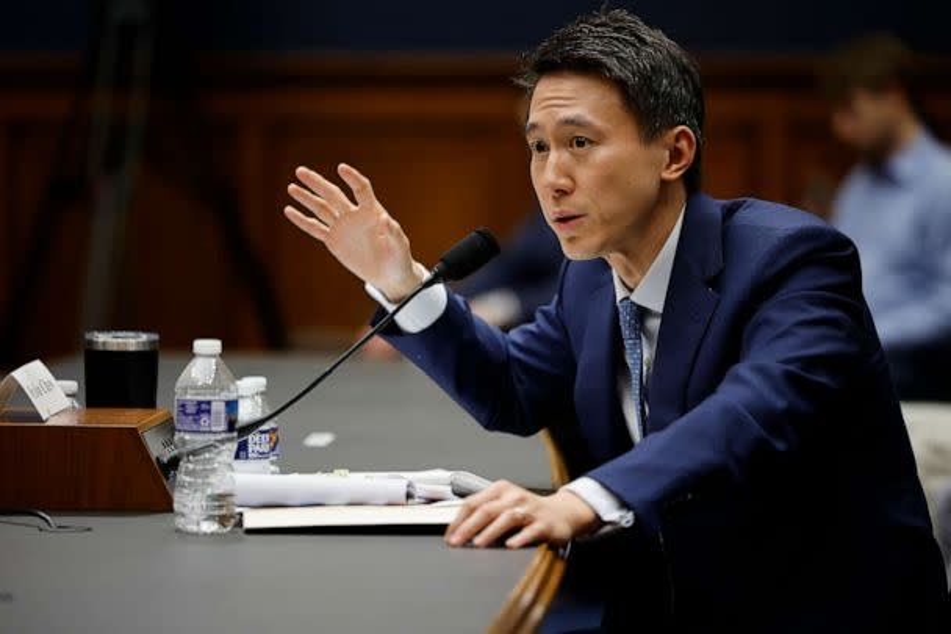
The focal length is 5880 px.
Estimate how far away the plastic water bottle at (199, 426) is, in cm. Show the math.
Edges: (207, 338), (205, 533)
Actual span ≈ 21.7 cm
Span in pixels = √((207 - 205)² + (533 - 338)²) = 195 px
Depth = focal length · actual span / span in pixels = 5880 · 21.7 / 195 = 654.3 cm
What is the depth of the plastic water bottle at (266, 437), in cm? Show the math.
Edges: (257, 376), (257, 473)
Actual span ≈ 10.9 cm
Span in pixels = 473 - 376 = 97 px
Depth = focal length · actual span / span in pixels = 5880 · 10.9 / 97 = 660.7 cm
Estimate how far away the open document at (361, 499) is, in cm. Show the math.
Edges: (234, 490), (485, 484)
Actual span ≈ 27.8 cm
Span in pixels = √((485 - 234)² + (490 - 484)²) = 251 px
Depth = focal length · actual span / span in pixels = 5880 · 27.8 / 251 = 651.3 cm
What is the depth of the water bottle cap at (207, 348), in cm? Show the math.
Edges: (192, 347), (222, 347)
Actual span ≈ 3.3 cm
Span in pixels = 222 - 192 = 30 px
Depth = focal length · actual span / span in pixels = 5880 · 3.3 / 30 = 646.8 cm
